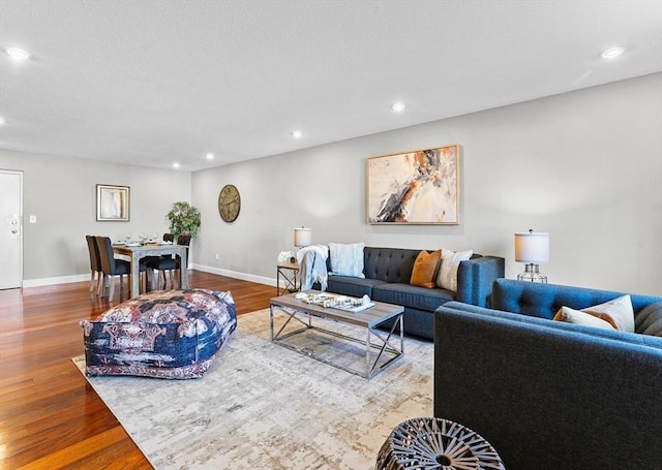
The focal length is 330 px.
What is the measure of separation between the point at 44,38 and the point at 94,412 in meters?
2.52

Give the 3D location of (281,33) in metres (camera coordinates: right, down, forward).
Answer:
(-0.33, -1.36, 2.19)

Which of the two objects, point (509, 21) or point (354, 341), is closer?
point (509, 21)

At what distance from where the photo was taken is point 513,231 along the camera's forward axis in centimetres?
351

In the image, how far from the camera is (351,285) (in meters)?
3.85

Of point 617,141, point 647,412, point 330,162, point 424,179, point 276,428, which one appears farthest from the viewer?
point 330,162

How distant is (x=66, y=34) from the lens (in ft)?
7.22

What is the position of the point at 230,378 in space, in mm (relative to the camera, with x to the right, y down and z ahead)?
(-759, 1082, 2451)

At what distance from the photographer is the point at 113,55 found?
2473 mm

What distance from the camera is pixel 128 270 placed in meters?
5.04

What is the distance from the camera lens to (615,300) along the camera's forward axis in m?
1.68

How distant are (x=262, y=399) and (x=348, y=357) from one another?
0.89 meters

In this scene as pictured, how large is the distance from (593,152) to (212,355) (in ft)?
12.7

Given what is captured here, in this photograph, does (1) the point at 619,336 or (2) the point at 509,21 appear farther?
(2) the point at 509,21

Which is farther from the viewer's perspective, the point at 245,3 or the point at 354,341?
the point at 354,341

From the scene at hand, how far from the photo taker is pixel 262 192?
631 cm

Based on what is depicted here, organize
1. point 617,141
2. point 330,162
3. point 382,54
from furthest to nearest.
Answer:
point 330,162, point 617,141, point 382,54

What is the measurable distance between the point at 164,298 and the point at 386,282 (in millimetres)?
2412

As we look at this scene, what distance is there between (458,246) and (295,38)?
285 centimetres

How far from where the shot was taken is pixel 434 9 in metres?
1.95

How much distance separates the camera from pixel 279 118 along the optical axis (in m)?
3.95

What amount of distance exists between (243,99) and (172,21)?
4.30 ft

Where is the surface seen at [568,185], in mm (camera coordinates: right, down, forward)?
(2328, -487, 3193)
